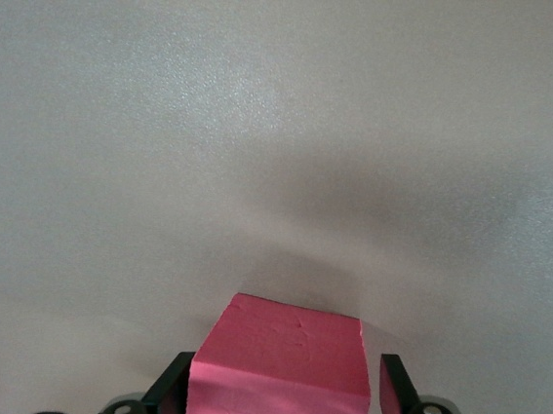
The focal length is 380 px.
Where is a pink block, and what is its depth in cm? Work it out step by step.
Location: (280, 389)
Edge pixels: (190, 378), (368, 398)
Size in pixels = sqrt((368 - 190)**2 + (398 - 378)**2) = 179 px
Real size ~ 6.0 cm
Distance from the camera = focal length * real size / size in pixels = 380 * 6.0 / 179 = 12.7 cm
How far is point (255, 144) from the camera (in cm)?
16.5
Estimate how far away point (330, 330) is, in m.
0.165
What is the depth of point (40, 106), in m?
0.167
